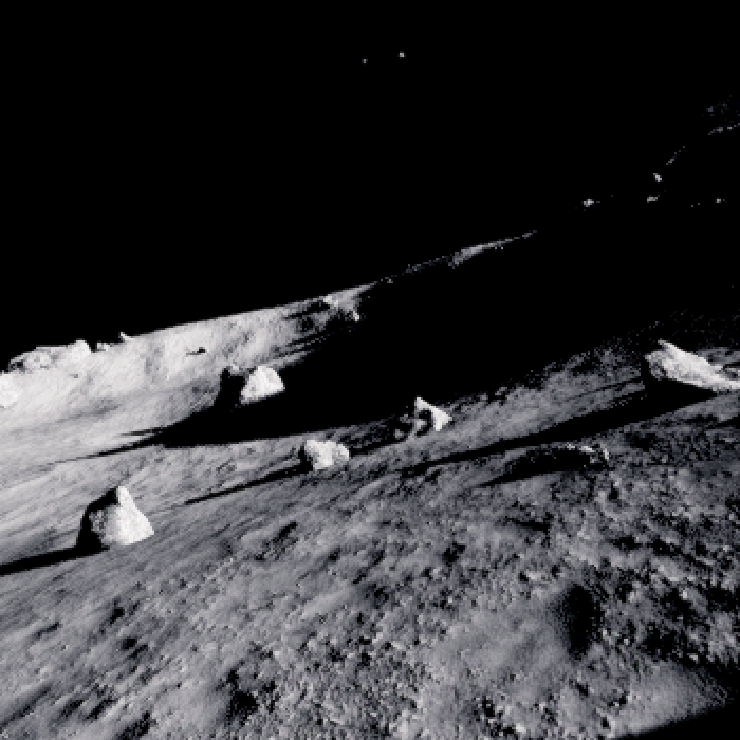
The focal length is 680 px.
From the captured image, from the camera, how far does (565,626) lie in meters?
5.91

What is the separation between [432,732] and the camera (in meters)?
4.94

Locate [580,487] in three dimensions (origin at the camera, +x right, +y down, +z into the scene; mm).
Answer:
(2790, 1622, 9405)

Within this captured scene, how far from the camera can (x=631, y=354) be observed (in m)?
22.4

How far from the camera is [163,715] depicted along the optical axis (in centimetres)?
610

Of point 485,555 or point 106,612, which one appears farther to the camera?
point 106,612

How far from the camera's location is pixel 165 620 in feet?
27.9

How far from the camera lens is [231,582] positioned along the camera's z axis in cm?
940

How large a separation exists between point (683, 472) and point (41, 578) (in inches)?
461

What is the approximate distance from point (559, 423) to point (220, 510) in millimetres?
7844

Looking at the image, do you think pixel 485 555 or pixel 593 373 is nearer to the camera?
pixel 485 555

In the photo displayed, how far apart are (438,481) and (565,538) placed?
4554 mm

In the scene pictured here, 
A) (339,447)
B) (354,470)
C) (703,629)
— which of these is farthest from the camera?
(339,447)

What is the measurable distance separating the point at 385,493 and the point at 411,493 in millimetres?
682

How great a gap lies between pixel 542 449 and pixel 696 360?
143 inches

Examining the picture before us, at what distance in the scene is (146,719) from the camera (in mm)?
6091

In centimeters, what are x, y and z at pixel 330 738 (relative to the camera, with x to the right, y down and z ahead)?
(-32, 285, 518)

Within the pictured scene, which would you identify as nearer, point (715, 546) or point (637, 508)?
point (715, 546)

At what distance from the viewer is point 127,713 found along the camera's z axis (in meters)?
6.30

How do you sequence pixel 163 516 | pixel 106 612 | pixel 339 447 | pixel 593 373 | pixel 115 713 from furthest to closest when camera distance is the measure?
pixel 593 373 > pixel 339 447 > pixel 163 516 > pixel 106 612 > pixel 115 713

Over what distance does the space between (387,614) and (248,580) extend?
294 centimetres

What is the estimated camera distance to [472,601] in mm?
6818

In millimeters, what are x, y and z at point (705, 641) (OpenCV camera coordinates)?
(2443, 2026, 5225)
